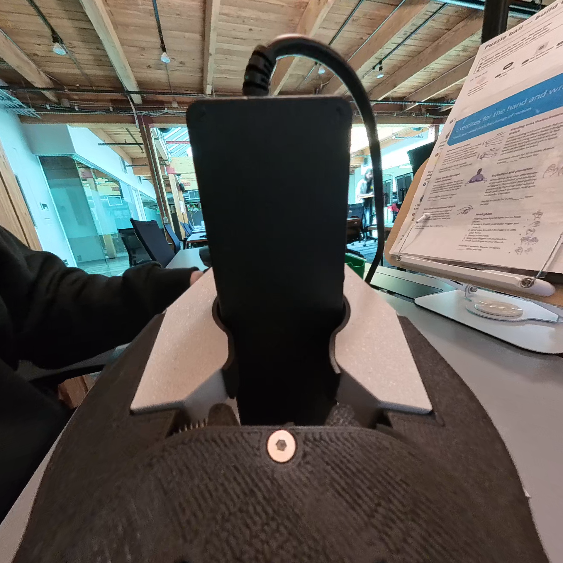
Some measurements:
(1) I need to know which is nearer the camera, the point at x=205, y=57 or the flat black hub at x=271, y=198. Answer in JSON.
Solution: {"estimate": "flat black hub at x=271, y=198"}
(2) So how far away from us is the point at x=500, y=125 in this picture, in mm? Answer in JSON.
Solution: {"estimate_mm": 362}
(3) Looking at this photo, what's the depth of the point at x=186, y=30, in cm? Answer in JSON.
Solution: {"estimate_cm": 318}
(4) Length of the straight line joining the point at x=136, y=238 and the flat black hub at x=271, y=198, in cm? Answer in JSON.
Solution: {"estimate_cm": 402}
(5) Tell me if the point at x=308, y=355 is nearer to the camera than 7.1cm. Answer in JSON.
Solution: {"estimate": false}
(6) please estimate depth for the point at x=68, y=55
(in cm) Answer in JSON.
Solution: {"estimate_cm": 327}
